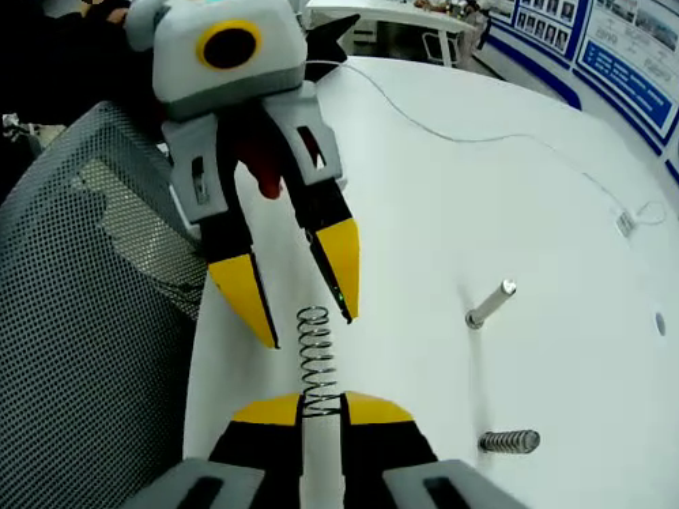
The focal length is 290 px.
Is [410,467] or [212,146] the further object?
[212,146]

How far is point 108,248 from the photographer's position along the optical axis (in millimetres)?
164

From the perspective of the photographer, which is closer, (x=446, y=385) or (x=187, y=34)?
(x=187, y=34)

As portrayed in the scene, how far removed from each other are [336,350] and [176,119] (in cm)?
18.0

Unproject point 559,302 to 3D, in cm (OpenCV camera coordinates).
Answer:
(22.3, 4.7, 22.4)

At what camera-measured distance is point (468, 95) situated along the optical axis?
476 millimetres

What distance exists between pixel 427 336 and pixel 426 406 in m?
0.053

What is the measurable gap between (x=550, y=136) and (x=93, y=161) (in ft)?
2.263

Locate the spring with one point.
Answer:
[316,355]

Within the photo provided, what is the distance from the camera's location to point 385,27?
2382 mm

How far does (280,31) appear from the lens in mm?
95

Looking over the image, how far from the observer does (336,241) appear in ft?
0.436

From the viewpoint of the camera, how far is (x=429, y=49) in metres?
1.739

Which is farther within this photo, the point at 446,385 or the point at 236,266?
the point at 446,385

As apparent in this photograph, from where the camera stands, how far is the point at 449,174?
1.036 ft

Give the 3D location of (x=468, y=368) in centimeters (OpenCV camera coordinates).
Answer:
(10.0, 8.6, 19.2)

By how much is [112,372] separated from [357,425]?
0.183 metres

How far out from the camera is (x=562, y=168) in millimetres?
364
